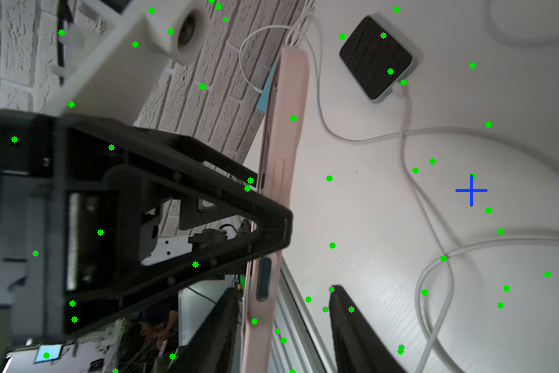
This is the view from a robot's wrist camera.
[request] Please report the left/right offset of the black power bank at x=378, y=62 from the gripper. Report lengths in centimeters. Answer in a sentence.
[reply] It comes to 13.5 cm to the right.
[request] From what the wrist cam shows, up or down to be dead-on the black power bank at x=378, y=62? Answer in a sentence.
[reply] Head up to aim at the black power bank at x=378, y=62.
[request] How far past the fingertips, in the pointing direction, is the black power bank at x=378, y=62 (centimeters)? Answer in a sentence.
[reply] I'd say 30.2 cm.
